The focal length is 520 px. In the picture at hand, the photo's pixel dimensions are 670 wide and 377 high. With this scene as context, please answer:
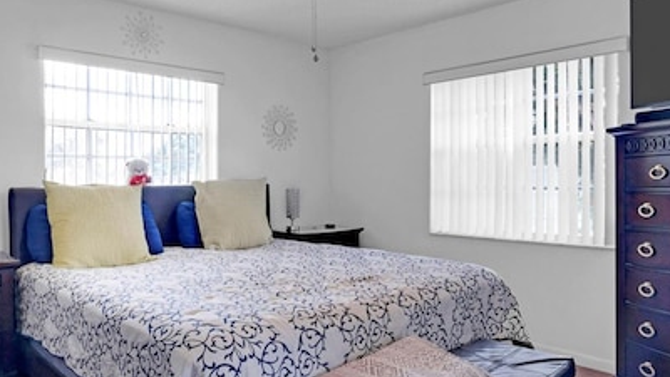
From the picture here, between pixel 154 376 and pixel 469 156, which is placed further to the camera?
pixel 469 156

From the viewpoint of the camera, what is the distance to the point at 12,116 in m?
3.12

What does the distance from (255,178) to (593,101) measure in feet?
8.33

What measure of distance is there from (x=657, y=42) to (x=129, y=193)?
313 centimetres

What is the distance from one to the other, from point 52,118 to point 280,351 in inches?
103

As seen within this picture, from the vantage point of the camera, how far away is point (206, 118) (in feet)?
13.9

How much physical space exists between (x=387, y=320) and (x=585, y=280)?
2.13m

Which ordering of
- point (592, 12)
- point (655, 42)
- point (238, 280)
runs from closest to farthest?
1. point (238, 280)
2. point (655, 42)
3. point (592, 12)

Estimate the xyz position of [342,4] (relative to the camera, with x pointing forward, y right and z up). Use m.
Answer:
(3.84, 0.04, 1.35)

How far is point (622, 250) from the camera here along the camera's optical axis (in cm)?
298

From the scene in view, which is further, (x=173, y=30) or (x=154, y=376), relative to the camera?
(x=173, y=30)

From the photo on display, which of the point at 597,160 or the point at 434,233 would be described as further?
the point at 434,233

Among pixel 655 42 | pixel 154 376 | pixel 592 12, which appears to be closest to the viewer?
pixel 154 376

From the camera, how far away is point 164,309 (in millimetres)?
1895

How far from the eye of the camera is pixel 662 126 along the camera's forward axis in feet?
8.94

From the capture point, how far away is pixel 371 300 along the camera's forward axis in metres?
2.11

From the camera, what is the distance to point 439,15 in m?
4.20

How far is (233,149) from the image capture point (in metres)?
4.35

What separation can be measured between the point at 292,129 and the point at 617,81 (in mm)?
2540

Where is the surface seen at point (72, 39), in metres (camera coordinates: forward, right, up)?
(3.37, -1.79, 1.02)

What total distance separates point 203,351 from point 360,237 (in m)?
3.41

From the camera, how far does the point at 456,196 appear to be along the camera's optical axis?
431cm

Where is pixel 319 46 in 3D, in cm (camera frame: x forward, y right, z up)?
(500, -17, 136)
